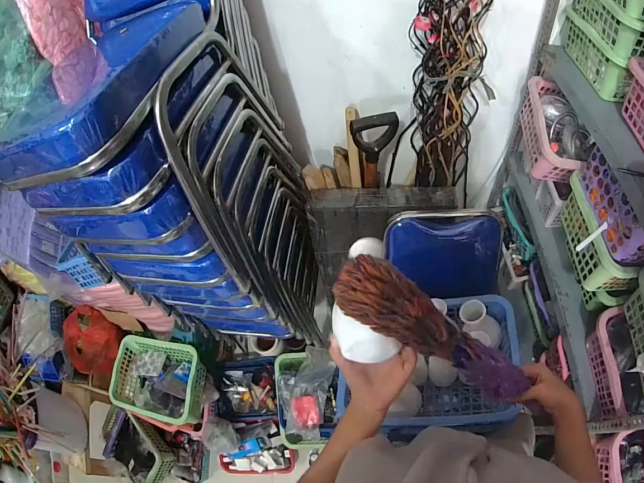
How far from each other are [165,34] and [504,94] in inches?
38.04

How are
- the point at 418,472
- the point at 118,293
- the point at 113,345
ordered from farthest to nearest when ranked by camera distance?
the point at 113,345 > the point at 118,293 > the point at 418,472

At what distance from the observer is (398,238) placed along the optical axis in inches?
36.17

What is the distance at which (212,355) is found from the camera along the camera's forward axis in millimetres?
1488

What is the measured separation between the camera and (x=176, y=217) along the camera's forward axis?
495mm

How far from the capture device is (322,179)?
3.509 ft

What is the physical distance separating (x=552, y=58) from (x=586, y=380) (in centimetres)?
87.1

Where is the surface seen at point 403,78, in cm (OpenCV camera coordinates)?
(21.9, -46.9, 88.6)

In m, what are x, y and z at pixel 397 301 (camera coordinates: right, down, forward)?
(0.079, 0.065, 0.359)

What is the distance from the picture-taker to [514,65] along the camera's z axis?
804 mm

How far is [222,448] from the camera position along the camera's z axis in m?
1.21

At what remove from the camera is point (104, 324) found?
135.6cm

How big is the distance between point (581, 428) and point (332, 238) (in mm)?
879

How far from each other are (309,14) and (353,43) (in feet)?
0.50

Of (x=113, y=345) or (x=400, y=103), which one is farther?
(x=113, y=345)

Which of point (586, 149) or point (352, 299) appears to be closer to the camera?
point (352, 299)

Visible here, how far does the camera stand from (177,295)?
837mm

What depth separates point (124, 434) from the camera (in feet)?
3.82

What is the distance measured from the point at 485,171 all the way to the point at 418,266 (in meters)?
0.56

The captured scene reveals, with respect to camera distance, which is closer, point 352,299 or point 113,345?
point 352,299

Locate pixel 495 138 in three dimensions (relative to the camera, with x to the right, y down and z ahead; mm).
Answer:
(602, -362, 1054)

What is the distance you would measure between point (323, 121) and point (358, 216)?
0.34 m

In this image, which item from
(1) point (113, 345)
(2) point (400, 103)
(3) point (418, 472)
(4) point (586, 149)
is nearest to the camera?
(3) point (418, 472)
